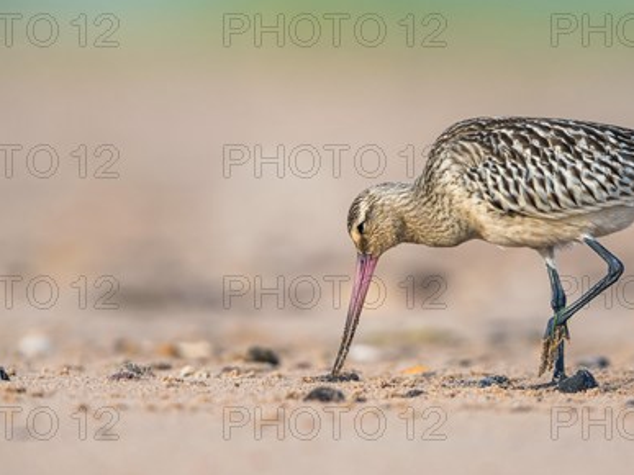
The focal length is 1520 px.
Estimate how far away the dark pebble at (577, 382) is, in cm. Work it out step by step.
Opposite edges: (556, 388), (594, 376)
Real size ≈ 27.0 cm
Apparent size = √((594 - 556)² + (388 - 376)²) = 40 px
Depth = focal length · real size / apparent size = 1520 · 27.0 / 40 = 1026.0 cm
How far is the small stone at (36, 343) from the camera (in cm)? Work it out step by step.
Opposite edges: (17, 345), (51, 345)
Real size ≈ 29.4 cm
Apparent size = 51 - 17 = 34 px
Depth = focal length · real size / apparent size = 1520 · 29.4 / 34 = 1314.4 cm
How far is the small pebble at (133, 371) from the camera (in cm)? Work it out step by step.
Opposite edges: (109, 375), (153, 374)
Real size ≈ 31.4 cm
Apparent size = √((153 - 109)² + (375 - 374)²) = 44 px
Depth = focal length · real size / apparent size = 1520 · 31.4 / 44 = 1084.7 cm
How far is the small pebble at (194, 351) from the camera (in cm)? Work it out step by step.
Opposite edges: (176, 351), (214, 349)
Real size ≈ 30.9 cm
Apparent size = √((214 - 176)² + (351 - 349)²) = 38 px
Depth = focal length · real size / apparent size = 1520 · 30.9 / 38 = 1236.0 cm
